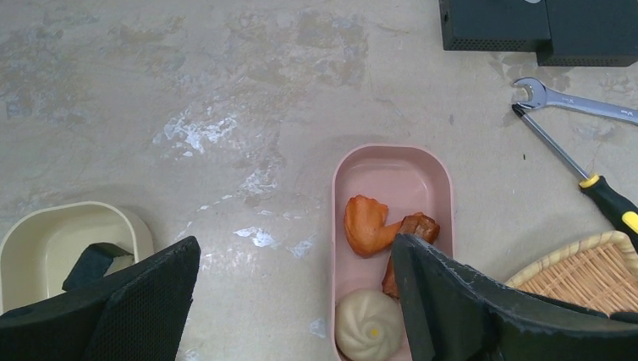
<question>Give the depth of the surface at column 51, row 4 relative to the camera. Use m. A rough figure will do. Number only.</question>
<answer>0.36</answer>
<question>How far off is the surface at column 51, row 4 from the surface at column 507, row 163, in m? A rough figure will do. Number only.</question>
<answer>0.48</answer>
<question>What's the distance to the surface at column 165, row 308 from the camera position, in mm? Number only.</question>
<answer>113</answer>
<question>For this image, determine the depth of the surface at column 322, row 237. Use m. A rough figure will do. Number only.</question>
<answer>0.33</answer>
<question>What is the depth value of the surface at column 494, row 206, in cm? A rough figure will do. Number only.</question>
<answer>34</answer>
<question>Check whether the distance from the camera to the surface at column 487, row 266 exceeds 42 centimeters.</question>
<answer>no</answer>
